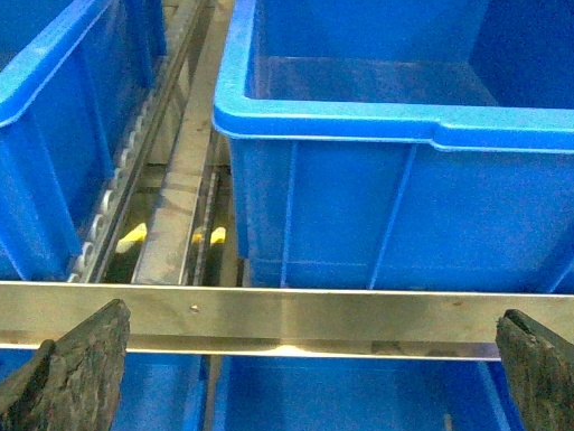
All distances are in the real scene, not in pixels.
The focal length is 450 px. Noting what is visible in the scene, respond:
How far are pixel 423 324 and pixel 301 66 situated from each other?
0.46 metres

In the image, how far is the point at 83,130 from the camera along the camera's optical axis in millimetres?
359

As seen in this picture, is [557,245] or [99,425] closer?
[99,425]

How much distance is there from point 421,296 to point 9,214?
0.27 meters

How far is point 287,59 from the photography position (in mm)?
668

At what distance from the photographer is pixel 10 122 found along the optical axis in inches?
9.28

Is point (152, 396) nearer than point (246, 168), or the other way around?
point (246, 168)

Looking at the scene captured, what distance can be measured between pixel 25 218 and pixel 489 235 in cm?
30.1

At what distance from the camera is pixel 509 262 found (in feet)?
1.02

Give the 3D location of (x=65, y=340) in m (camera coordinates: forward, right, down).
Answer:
(0.081, -0.041, 0.023)

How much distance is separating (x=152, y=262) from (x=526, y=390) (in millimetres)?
281

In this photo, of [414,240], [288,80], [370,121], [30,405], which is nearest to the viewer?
[30,405]

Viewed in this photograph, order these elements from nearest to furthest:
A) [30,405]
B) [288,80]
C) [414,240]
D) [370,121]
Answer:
1. [30,405]
2. [370,121]
3. [414,240]
4. [288,80]

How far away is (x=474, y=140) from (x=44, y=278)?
306mm

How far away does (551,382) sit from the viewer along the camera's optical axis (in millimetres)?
86

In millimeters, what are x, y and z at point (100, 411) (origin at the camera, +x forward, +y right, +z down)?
(85, -37, 39)

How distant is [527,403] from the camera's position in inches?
3.65

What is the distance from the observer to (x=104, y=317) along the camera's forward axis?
89 mm

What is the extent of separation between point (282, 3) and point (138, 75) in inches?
9.09

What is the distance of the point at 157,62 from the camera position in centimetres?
57.9

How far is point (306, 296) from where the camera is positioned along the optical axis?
284mm

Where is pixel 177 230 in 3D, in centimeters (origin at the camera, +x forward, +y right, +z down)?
(35.7, -8.9, 1.2)

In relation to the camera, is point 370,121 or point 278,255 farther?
point 278,255
